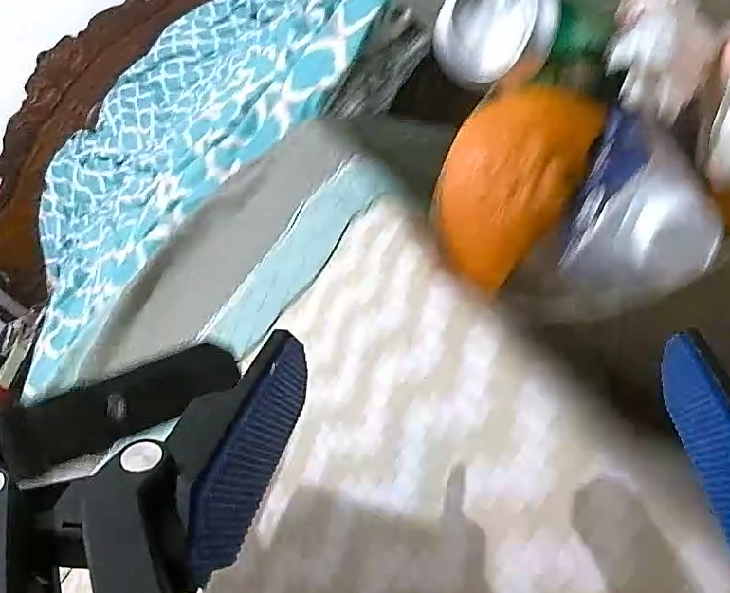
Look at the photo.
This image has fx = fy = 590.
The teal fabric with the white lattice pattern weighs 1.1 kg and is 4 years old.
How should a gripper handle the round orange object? Close the jaws slowly around its sides with light, even pressure so it is neither crushed nor allowed to roll away.
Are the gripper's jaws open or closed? The gripper's jaws are open, with a wide gap between them.
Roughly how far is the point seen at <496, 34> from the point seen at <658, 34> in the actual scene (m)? 0.073
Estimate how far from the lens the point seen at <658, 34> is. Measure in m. 0.206
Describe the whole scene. A gripper with blue ribbed pads reaches over a pale zigzag-patterned cloth with a light teal and grey border. Beyond it are a round orange object, shiny silvery items and other blurred clutter. A teal fabric with a white lattice pattern lies at the upper left, next to carved dark wood.
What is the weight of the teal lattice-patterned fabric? The teal lattice-patterned fabric weighs 1.1 kg.
